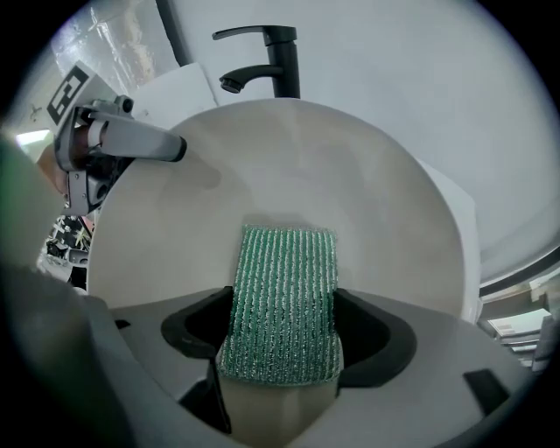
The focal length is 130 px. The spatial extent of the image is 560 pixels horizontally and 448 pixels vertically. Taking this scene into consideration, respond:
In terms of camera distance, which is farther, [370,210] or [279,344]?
[370,210]

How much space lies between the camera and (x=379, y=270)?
0.405 feet

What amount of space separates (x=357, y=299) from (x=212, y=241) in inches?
5.66

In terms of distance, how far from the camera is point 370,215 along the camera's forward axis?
13.3 cm

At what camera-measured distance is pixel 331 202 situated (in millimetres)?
141

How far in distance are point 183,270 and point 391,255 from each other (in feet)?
0.778

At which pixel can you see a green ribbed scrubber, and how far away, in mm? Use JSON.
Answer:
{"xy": [282, 298], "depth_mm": 78}

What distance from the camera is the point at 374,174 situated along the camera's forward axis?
0.126m

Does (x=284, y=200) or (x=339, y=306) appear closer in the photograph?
(x=339, y=306)

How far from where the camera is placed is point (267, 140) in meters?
0.138

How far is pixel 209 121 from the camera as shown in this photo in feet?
0.372

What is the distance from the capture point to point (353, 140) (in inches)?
4.85

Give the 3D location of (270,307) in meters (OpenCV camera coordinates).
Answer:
(-0.007, 0.053, 0.075)

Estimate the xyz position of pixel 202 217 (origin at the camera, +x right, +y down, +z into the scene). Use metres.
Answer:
(-0.091, -0.008, 0.139)

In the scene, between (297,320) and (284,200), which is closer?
(297,320)

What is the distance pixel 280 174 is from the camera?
0.148 m

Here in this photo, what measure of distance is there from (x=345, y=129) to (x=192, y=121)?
16.9 centimetres

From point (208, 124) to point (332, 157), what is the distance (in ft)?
0.474
